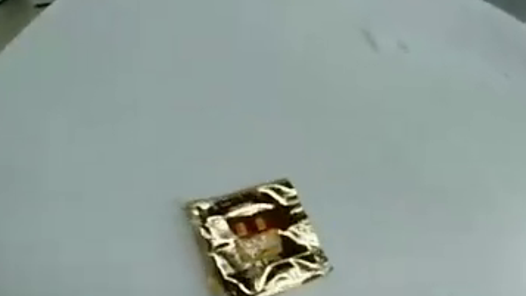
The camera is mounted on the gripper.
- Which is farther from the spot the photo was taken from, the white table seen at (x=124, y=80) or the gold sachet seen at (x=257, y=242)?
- the white table
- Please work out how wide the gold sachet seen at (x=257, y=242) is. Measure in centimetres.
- about 6.0 centimetres
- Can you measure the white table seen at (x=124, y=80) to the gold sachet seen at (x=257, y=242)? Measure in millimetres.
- about 173 millimetres
